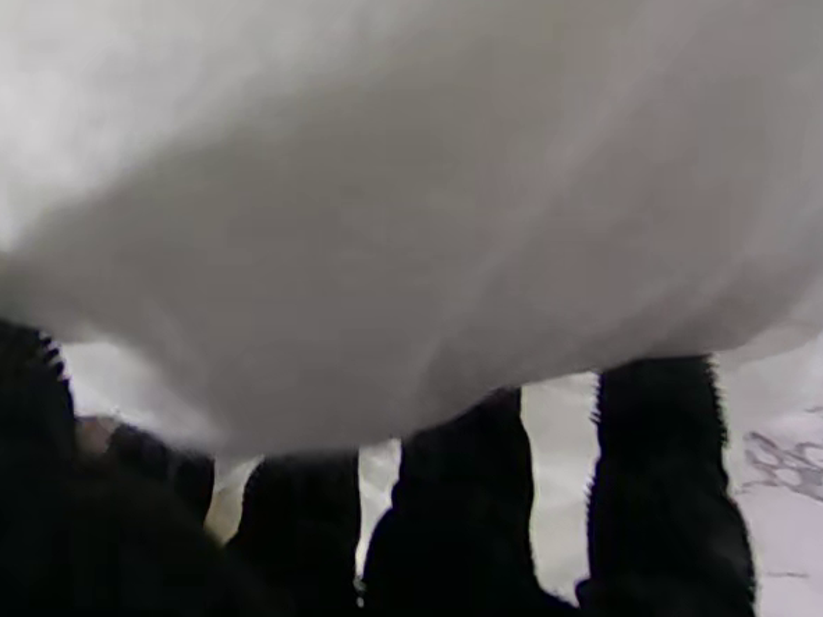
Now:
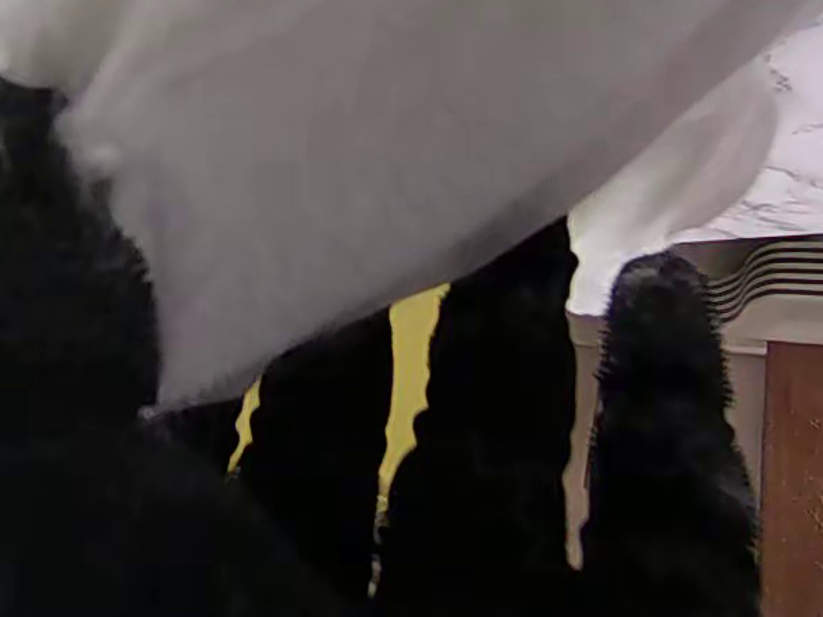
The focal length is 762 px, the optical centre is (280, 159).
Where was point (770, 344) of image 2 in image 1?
out of view
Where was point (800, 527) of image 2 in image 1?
out of view
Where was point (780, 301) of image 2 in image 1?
out of view
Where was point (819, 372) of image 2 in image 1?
out of view
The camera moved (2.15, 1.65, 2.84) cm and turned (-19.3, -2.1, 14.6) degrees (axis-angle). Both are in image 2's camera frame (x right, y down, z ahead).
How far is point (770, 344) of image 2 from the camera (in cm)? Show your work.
In image 1: out of view, so can't triangulate
Estimated depth ≈ 42.6 cm
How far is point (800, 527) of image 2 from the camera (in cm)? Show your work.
In image 1: out of view, so can't triangulate
Estimated depth ≈ 38.4 cm
